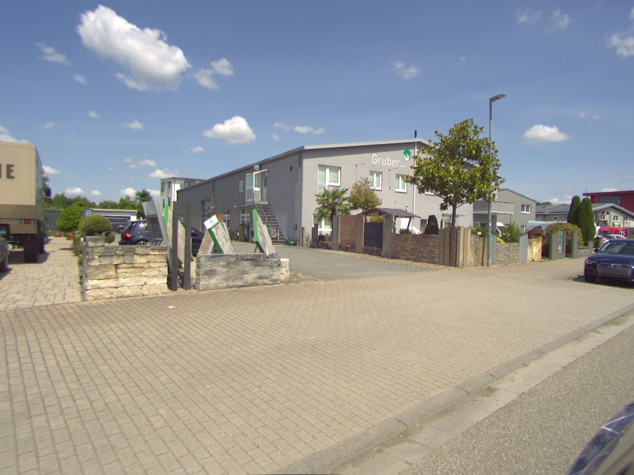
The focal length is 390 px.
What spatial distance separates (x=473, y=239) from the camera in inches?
611

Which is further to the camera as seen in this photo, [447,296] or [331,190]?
[331,190]

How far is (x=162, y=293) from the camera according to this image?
7205 mm

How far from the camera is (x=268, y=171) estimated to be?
29172mm

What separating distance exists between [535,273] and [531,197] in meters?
53.1

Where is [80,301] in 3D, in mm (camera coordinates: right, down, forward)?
(-3897, 1008, 6308)

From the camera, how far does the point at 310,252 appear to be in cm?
1916

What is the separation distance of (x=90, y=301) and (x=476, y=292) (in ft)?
26.2

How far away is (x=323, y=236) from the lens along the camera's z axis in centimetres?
2355

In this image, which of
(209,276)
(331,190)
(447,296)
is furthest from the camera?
(331,190)

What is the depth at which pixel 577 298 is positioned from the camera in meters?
9.36

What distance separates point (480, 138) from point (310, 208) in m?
11.9

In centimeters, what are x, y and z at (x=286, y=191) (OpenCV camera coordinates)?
(-209, -301, 2675)

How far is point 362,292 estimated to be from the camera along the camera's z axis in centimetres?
845

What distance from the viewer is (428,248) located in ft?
53.3

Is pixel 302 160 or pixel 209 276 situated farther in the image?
pixel 302 160

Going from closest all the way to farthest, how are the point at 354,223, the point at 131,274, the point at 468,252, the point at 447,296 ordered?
the point at 131,274, the point at 447,296, the point at 468,252, the point at 354,223

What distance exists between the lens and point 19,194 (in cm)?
1058

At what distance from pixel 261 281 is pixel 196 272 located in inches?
59.3

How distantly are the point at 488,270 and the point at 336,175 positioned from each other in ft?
47.2

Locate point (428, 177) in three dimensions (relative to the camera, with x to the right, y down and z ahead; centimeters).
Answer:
(465, -243, 1671)

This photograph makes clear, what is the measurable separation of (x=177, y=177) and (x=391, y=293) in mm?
55820

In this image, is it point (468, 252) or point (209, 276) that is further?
point (468, 252)
